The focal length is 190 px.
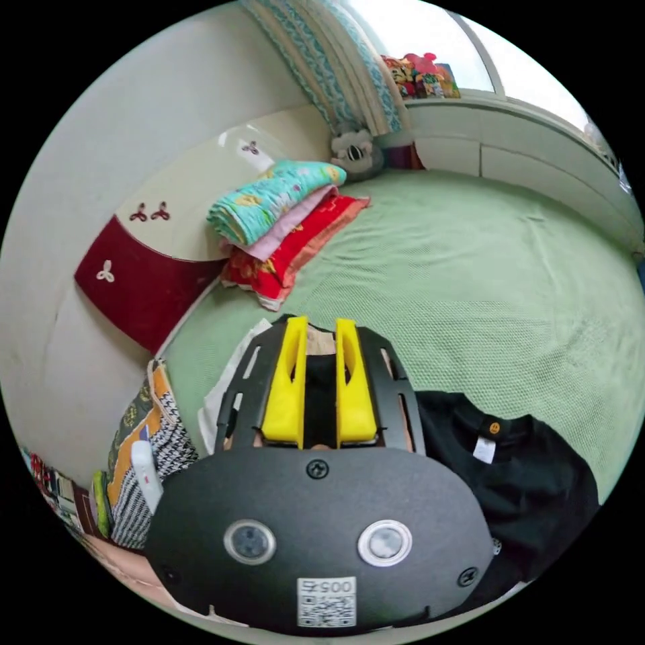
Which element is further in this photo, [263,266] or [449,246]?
[263,266]

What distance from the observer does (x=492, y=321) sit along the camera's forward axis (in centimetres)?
29.9

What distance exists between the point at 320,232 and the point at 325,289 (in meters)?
0.278

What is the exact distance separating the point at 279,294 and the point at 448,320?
491 mm

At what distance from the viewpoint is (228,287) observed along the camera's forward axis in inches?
30.03

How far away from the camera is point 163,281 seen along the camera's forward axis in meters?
0.604

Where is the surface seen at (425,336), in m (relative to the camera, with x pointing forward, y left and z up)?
(0.347, -0.202, -0.021)

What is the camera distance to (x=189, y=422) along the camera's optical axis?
0.460 m

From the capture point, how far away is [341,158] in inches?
33.13

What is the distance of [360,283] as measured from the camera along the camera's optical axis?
499mm

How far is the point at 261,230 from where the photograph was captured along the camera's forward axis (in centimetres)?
54.9

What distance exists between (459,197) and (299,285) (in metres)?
0.778

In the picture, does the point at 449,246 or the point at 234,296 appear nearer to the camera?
the point at 449,246

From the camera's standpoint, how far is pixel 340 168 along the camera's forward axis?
0.652 meters

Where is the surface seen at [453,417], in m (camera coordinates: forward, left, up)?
(0.245, -0.211, -0.149)

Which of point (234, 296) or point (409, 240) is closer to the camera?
point (409, 240)

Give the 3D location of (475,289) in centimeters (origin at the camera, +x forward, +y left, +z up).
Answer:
(35.1, -35.0, 8.7)

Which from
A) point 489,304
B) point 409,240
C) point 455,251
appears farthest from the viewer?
point 409,240

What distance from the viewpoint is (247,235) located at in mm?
522

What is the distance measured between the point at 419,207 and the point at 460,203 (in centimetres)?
17.8

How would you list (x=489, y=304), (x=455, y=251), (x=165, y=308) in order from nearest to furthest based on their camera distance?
(x=489, y=304) < (x=455, y=251) < (x=165, y=308)

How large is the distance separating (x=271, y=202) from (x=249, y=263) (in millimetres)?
229

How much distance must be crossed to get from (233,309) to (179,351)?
0.312 metres
